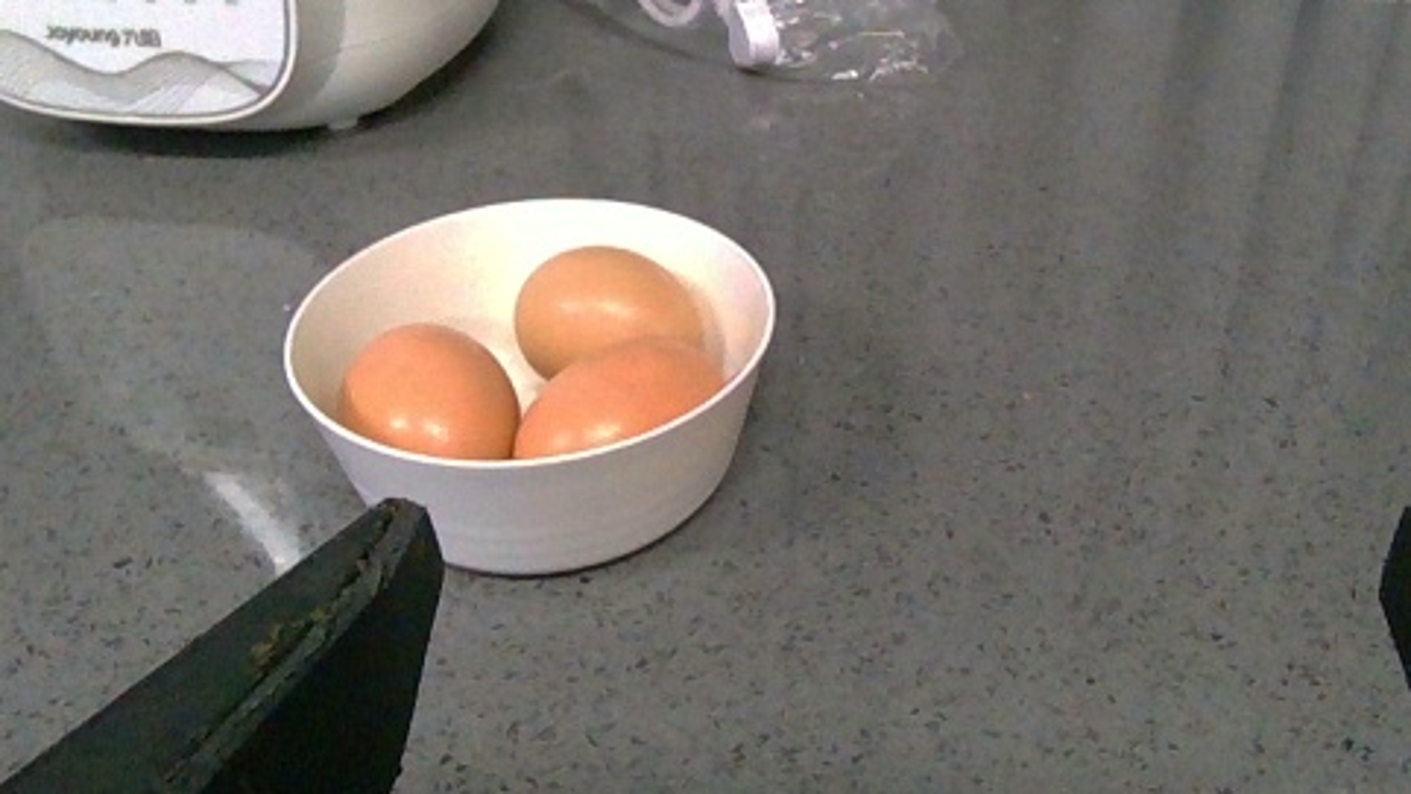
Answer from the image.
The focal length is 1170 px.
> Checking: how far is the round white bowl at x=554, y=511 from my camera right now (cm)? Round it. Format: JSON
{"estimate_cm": 25}
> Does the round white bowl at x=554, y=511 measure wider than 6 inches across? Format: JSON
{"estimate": false}
